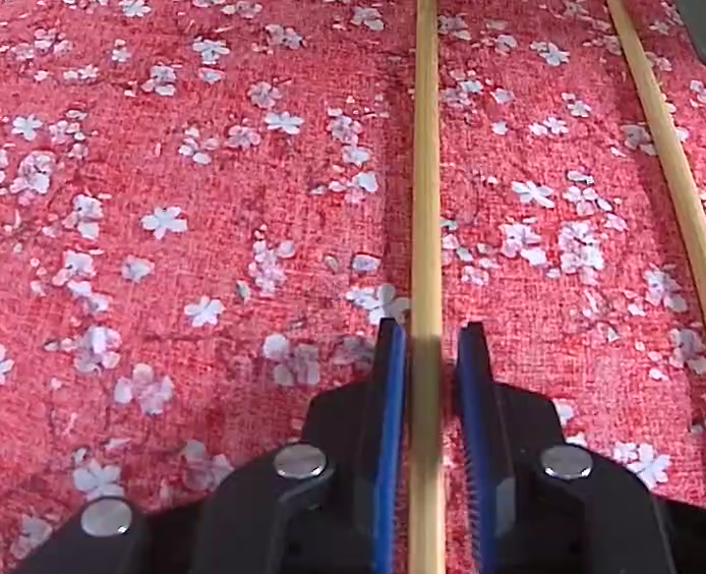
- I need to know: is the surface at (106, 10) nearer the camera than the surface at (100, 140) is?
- No.
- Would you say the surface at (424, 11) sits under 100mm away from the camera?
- No.
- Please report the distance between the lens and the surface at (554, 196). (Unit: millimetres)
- About 158mm.
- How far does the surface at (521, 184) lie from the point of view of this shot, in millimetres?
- Looks like 160mm.
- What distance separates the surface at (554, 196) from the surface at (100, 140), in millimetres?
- approx 126mm
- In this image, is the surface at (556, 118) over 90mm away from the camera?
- Yes.
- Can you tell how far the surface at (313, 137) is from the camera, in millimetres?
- About 166mm from the camera.
